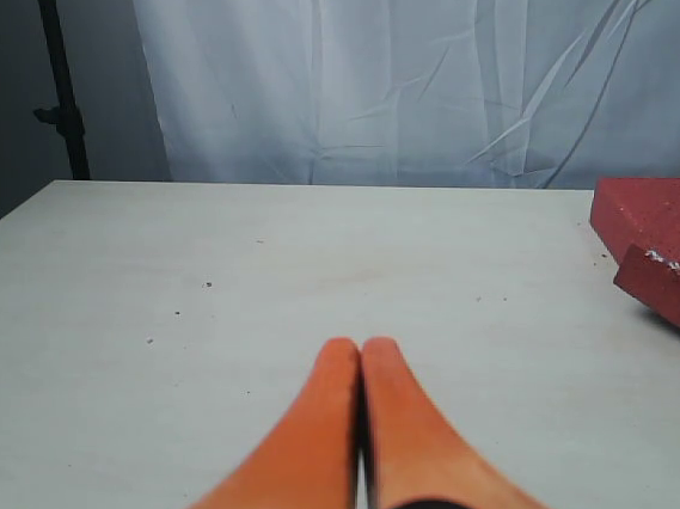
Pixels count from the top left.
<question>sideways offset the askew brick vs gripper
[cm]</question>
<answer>25.6 centimetres right.</answer>
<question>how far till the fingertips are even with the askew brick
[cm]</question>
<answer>35.2 centimetres.</answer>
